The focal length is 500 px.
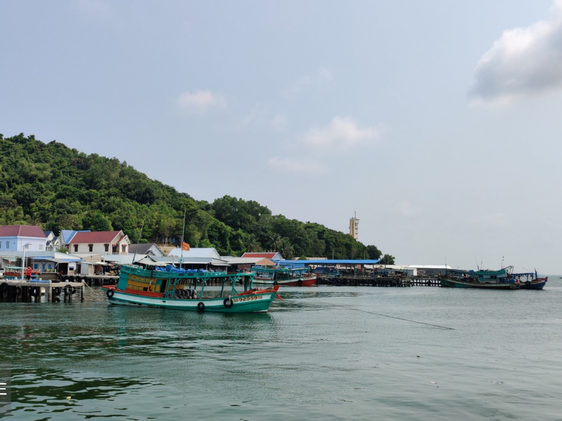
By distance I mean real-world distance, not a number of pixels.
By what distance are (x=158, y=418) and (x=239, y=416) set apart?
2087mm

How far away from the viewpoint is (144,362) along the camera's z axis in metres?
19.7

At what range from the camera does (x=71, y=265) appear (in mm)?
75159

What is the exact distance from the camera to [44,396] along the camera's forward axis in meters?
14.5

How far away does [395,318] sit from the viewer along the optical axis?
1506 inches

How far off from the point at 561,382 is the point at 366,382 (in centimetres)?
716

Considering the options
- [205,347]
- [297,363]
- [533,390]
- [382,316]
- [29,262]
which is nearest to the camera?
[533,390]

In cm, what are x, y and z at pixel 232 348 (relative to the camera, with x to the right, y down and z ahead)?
(-231, 656, 2353)

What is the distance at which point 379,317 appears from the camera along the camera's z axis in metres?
39.1

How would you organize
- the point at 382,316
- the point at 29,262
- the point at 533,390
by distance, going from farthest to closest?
the point at 29,262 → the point at 382,316 → the point at 533,390

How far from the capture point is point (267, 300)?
3882 cm

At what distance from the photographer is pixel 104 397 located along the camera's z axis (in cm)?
1456

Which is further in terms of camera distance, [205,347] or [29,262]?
[29,262]

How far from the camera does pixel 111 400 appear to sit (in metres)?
14.2

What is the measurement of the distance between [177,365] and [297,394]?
5.97 meters

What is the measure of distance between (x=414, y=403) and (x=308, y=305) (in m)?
34.2

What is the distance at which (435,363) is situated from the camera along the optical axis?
20.5 m

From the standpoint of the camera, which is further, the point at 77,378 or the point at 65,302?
the point at 65,302

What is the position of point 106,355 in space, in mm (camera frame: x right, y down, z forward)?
(-7321, 6088, 20910)

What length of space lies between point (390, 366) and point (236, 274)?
20.1m

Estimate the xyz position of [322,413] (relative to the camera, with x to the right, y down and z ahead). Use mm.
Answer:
(1127, 5525, 13444)

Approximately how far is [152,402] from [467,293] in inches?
2719

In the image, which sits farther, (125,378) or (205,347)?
(205,347)
